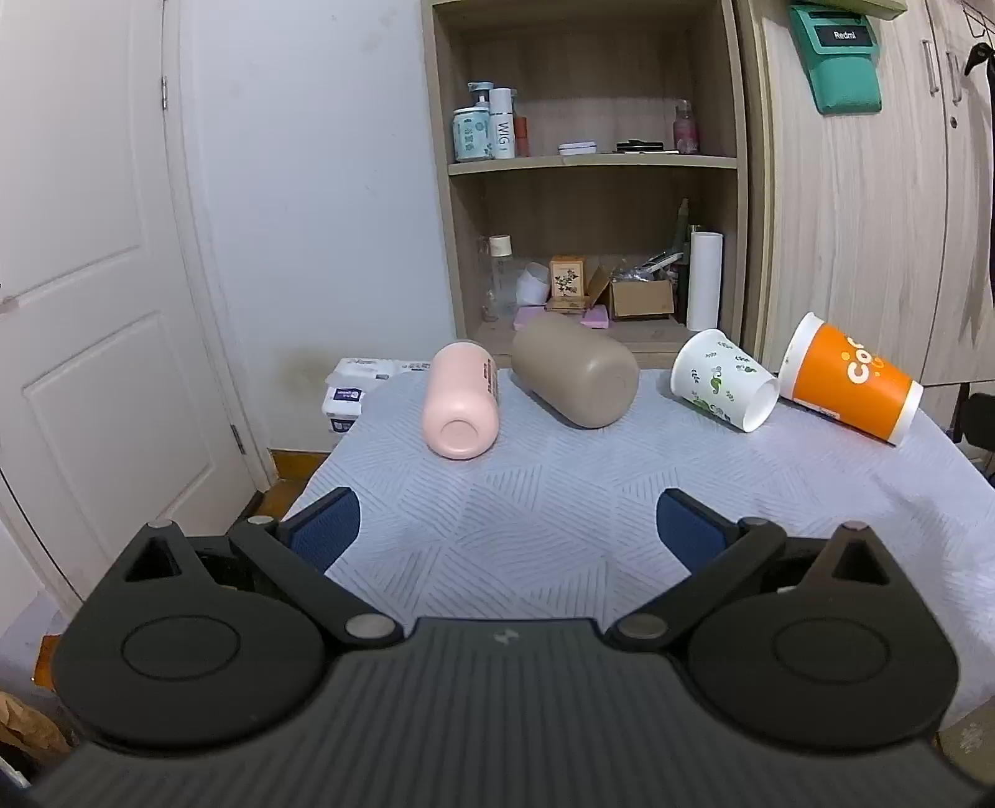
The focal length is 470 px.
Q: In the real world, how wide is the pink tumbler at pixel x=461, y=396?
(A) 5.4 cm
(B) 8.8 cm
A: (A)
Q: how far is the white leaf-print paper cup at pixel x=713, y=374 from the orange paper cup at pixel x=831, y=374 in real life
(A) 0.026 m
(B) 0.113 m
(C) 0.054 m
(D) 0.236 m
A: (B)
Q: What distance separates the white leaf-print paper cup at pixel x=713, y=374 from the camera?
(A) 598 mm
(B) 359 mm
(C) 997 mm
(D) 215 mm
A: (B)
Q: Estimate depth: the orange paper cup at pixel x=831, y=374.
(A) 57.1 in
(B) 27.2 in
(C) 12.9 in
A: (C)
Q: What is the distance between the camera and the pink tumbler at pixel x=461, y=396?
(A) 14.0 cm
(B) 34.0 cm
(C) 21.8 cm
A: (B)
